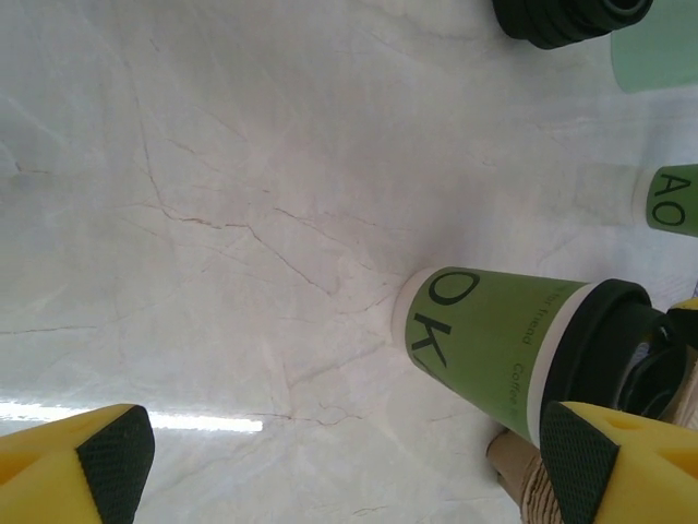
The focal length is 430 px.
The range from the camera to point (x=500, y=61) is 272 mm.
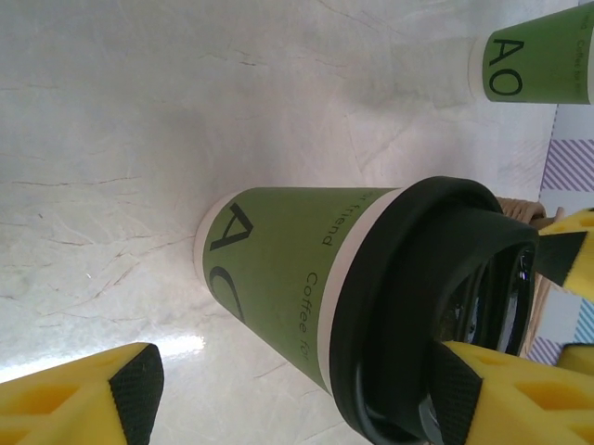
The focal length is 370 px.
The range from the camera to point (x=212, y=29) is 166 mm.
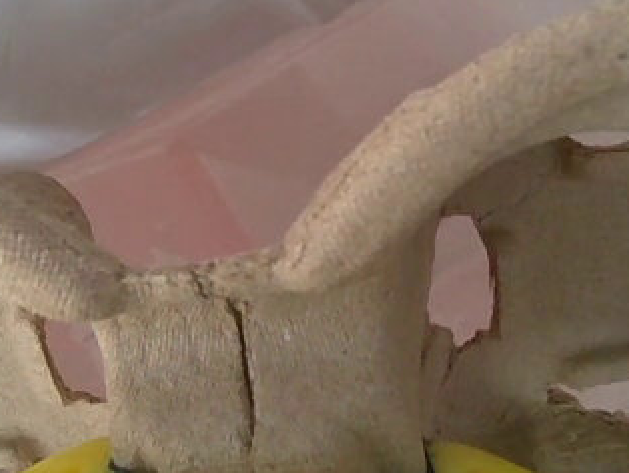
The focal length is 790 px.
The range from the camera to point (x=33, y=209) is 68 mm.
